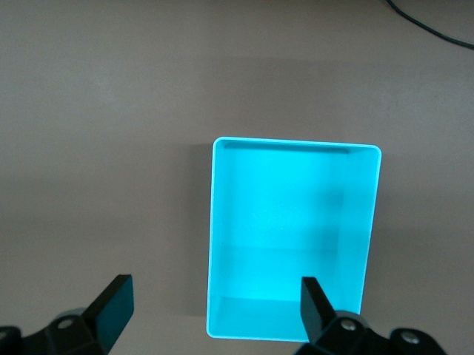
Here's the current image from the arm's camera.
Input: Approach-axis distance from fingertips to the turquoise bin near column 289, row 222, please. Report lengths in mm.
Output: 355
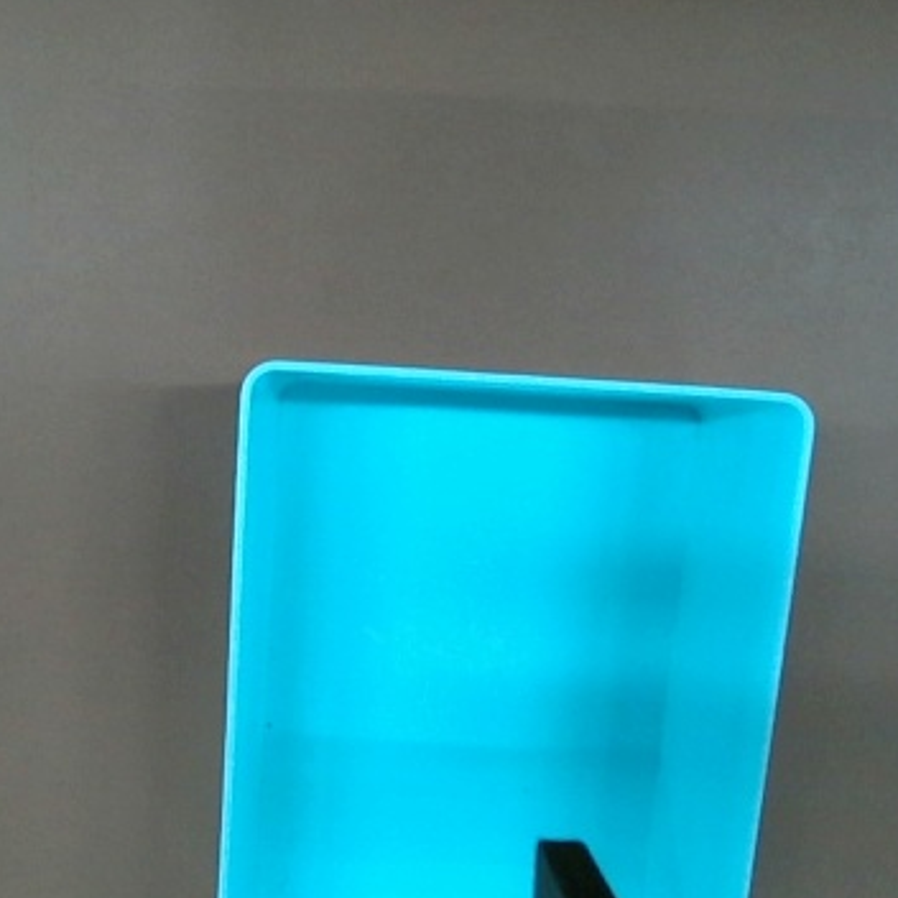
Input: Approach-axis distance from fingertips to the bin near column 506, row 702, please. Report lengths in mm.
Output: 360
